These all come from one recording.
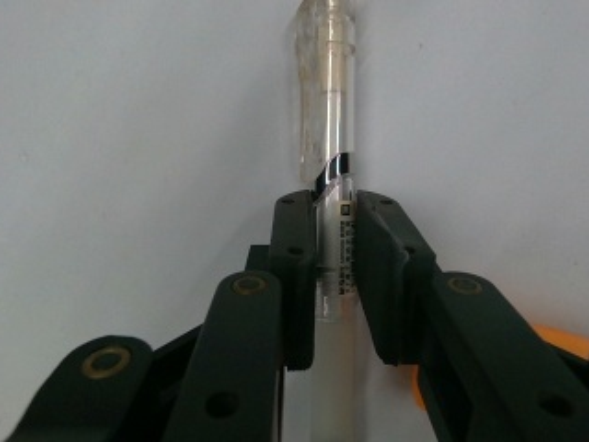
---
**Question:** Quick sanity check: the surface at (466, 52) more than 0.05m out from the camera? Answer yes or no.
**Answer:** Yes

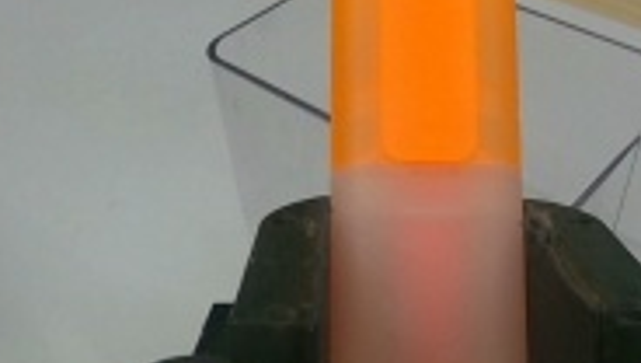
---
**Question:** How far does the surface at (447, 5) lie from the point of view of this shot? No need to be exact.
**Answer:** Its depth is about 0.10m.

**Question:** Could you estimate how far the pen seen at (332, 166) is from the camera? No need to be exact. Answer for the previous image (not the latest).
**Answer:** Close to 0.09m.

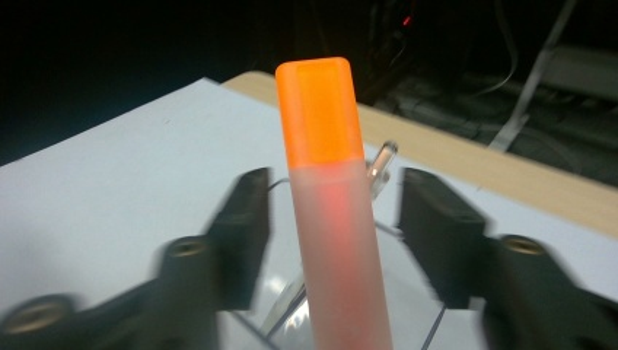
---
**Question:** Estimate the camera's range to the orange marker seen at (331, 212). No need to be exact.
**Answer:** I'd say 0.09m.

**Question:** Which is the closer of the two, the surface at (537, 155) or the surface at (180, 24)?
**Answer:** The surface at (180, 24), it seems.

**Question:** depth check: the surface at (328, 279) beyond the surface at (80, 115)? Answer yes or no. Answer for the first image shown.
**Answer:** No

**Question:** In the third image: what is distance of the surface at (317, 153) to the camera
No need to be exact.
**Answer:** Depth: 0.09m.

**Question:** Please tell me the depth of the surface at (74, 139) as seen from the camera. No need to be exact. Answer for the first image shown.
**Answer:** Depth: 0.13m.

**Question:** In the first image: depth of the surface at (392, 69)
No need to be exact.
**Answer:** Around 0.11m.

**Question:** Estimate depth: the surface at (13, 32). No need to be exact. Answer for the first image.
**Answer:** Maybe 0.13m.

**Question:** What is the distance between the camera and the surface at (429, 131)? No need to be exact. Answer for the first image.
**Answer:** 0.11m, roughly.

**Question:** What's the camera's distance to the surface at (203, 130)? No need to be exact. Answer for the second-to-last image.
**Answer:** Maybe 0.32m.

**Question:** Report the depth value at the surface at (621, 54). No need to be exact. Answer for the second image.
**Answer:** The depth is 0.17m.

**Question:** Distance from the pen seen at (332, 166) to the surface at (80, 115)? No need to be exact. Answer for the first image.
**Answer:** It's about 0.08m.

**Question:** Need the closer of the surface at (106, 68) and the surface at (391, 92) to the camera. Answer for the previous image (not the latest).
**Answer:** The surface at (391, 92) is in front.

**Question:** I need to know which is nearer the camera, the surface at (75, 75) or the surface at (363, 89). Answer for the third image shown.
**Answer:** The surface at (75, 75) is closer.

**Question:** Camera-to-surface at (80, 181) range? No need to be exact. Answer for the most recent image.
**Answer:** 0.31m from the camera.

